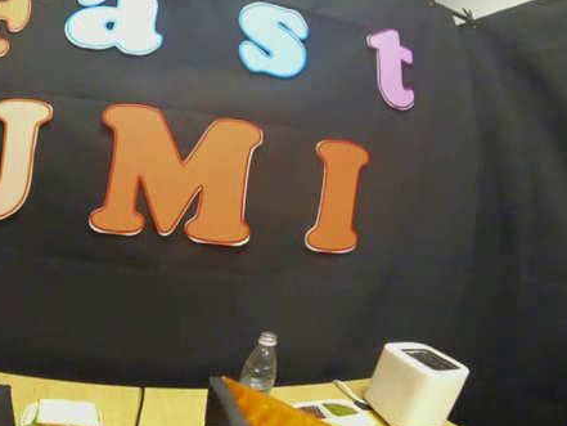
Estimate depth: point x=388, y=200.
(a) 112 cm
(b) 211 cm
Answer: a
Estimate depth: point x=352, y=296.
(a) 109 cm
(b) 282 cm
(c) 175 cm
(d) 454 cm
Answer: a
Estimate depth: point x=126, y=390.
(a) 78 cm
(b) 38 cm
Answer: a
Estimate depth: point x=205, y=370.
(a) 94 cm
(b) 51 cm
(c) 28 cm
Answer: a
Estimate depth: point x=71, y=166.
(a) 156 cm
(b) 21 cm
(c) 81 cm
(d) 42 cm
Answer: c
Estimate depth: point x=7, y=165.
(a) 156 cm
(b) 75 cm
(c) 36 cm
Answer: b
